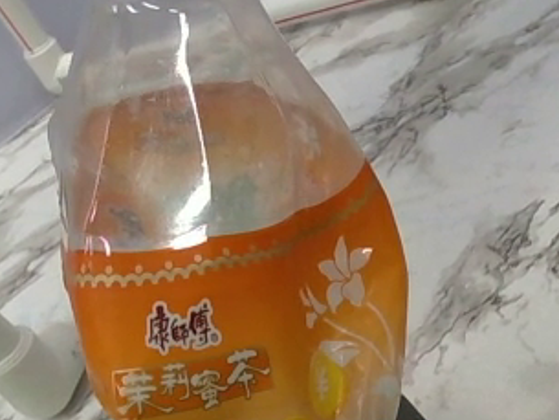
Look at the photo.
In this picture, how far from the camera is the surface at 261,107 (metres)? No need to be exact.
0.11 m
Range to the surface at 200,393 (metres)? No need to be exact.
0.10 m
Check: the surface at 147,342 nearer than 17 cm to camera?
yes
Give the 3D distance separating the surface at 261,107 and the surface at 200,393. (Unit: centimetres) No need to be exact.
4 cm
